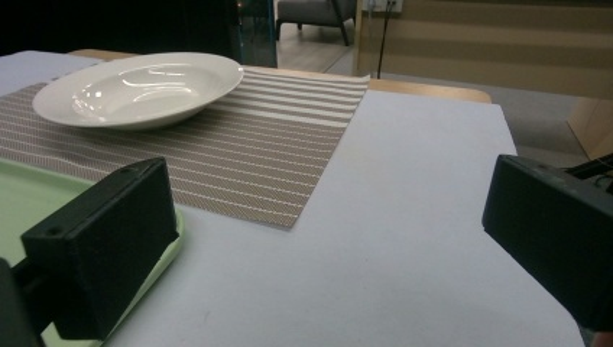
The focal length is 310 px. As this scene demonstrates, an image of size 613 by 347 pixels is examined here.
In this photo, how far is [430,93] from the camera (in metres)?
0.445

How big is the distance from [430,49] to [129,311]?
1.516 meters

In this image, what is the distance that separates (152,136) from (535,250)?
0.327 meters

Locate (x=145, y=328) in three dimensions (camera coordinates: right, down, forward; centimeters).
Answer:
(-8.1, 7.9, 15.9)

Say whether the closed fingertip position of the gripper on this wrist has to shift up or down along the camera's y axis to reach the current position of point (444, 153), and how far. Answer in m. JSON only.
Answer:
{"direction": "up", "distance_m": 0.027}

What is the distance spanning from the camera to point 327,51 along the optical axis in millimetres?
3068

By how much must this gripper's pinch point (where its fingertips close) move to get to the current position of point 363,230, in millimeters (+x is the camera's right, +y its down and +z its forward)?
(30, 29, 98)

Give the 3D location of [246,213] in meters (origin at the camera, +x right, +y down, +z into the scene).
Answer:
(-0.042, 0.028, 0.225)

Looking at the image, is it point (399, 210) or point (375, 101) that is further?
point (375, 101)

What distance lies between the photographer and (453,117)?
0.341 meters

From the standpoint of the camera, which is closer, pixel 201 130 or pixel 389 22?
pixel 201 130

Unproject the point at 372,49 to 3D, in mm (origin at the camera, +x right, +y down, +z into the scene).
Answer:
(311, -579, 1452)

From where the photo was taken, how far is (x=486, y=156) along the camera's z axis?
27.9 cm

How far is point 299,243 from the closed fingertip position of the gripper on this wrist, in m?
0.098

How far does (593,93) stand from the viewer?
4.171 feet

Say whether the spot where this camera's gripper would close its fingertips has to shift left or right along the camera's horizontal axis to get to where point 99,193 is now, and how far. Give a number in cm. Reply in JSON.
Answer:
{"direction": "left", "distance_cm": 5.0}

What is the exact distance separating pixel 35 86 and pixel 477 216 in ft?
1.850

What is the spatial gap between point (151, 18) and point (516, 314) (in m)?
1.505

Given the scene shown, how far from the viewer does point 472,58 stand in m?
1.353

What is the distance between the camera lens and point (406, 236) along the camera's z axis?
0.672 feet

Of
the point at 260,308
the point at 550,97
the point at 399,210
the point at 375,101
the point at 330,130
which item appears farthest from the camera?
the point at 550,97

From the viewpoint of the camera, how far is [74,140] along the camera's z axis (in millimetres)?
312

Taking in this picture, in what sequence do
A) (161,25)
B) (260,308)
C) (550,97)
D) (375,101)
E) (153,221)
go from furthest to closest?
(550,97) → (161,25) → (375,101) → (260,308) → (153,221)

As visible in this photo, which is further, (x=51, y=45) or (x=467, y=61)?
(x=467, y=61)

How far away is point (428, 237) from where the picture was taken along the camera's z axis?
0.668 ft

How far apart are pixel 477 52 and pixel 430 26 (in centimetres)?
23.2

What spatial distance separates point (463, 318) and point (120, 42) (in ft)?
4.825
